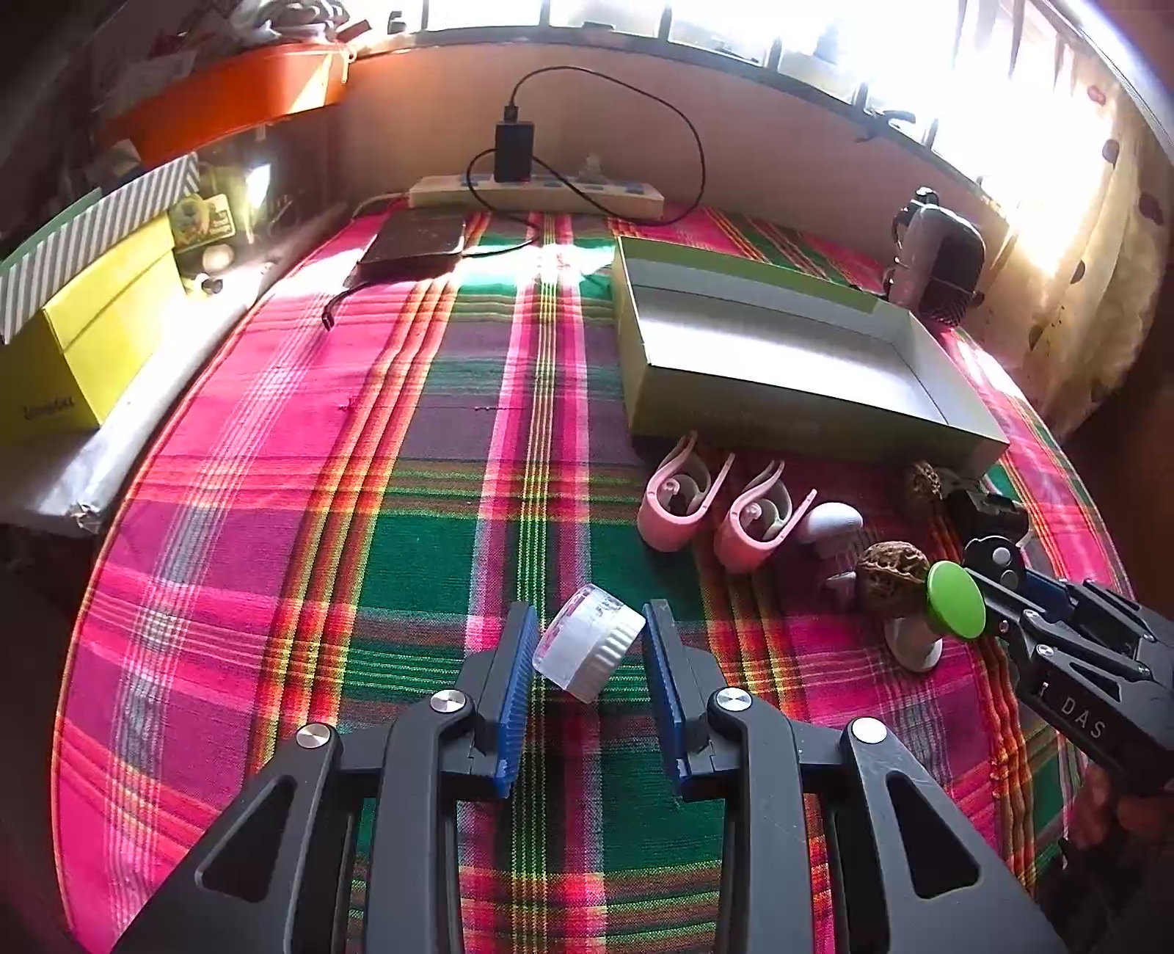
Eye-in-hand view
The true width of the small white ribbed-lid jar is 19 millimeters.
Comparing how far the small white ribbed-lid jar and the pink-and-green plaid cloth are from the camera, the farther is the pink-and-green plaid cloth.
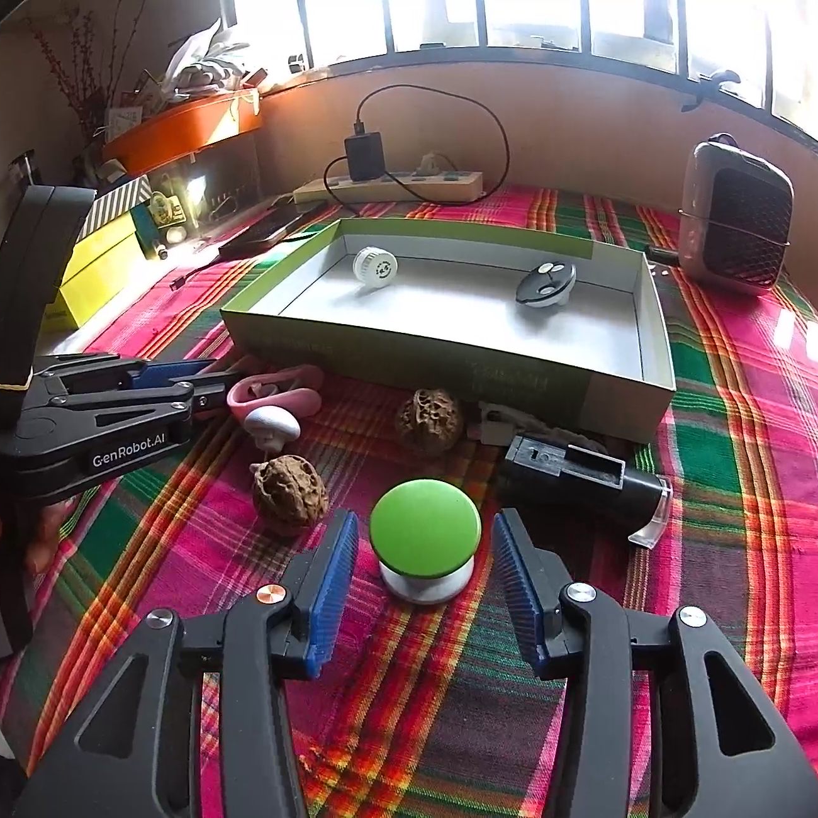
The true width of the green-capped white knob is 31 millimeters.
